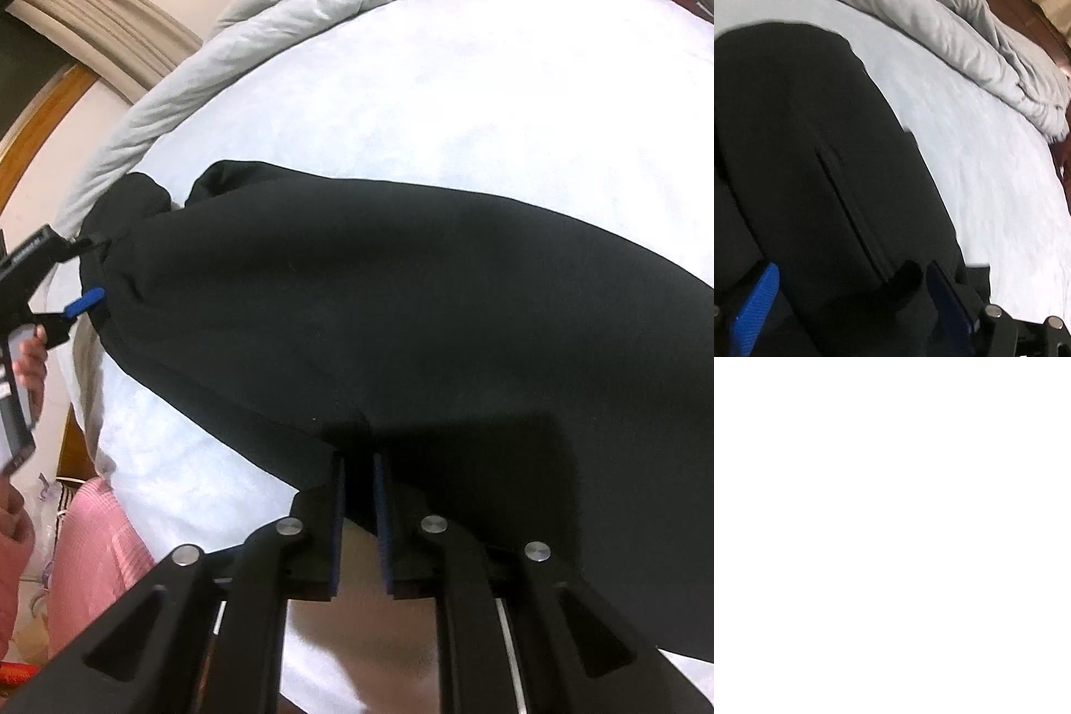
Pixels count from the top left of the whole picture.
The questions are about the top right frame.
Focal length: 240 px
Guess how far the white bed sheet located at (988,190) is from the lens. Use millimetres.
About 401 mm

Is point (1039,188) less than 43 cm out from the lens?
Nope

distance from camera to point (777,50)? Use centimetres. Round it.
About 15 cm

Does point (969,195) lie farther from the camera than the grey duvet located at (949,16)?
Nope

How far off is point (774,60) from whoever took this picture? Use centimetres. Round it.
About 14 cm

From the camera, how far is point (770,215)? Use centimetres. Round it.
About 11 cm

